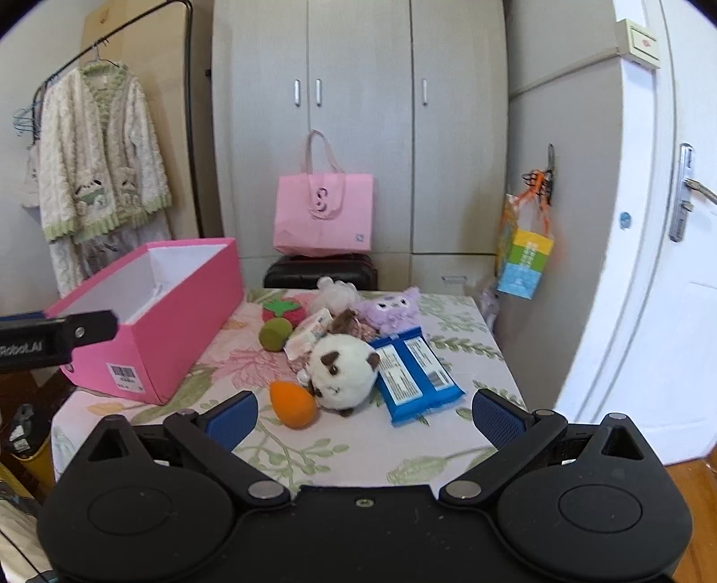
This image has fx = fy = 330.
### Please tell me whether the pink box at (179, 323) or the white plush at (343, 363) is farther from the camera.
pink box

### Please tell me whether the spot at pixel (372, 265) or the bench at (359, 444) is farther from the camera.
spot at pixel (372, 265)

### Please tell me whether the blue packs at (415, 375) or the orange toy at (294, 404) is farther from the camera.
blue packs

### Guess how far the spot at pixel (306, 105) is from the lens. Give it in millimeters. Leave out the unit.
944

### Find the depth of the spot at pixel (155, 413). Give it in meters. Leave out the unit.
0.315

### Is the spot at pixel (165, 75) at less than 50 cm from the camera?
no

